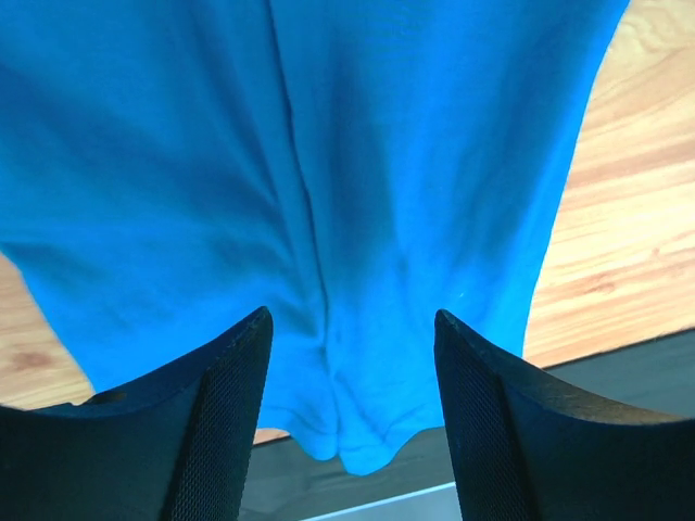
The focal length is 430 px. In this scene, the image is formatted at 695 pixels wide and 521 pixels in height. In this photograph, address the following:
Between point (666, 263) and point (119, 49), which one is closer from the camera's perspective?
point (119, 49)

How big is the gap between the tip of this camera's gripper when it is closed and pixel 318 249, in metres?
0.030

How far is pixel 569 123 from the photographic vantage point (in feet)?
0.454

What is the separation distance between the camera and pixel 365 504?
1.084 ft

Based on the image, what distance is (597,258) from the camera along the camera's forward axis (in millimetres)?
188

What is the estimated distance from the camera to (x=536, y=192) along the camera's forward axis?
15.5 centimetres

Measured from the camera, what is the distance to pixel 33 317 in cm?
16.3

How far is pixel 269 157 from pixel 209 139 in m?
0.019

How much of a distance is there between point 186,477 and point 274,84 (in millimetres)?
99

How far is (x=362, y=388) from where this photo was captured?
0.215 metres

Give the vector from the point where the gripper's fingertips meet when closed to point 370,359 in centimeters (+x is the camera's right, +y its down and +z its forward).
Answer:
(0.9, 2.6, 5.4)

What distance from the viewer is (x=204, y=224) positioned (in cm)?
14.5

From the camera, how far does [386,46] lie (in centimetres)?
11.6

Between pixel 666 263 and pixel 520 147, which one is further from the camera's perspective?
pixel 666 263

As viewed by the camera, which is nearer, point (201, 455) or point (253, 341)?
point (201, 455)

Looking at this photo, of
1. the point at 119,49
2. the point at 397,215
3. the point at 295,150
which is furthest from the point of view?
the point at 397,215

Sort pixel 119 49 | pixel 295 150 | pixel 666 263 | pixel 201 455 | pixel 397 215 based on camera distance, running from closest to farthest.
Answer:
pixel 201 455
pixel 119 49
pixel 295 150
pixel 397 215
pixel 666 263

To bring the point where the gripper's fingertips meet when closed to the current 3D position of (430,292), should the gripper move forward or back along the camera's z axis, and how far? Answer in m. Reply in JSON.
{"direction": "forward", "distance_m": 0.036}

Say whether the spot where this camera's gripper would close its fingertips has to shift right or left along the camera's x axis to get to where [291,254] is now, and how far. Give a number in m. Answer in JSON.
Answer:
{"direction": "left", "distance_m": 0.023}

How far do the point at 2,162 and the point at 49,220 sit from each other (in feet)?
0.070

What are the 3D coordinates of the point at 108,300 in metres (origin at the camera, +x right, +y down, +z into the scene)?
(-0.094, 0.014, 0.161)

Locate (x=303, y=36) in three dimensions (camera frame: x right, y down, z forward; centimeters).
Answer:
(-1.4, -6.0, 11.1)

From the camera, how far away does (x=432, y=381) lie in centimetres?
22.7

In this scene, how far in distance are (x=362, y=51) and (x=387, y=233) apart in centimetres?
6.5

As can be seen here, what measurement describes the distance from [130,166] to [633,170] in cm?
17.6

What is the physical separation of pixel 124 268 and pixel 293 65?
0.095 m

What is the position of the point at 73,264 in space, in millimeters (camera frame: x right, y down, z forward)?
(-99, 0, 148)
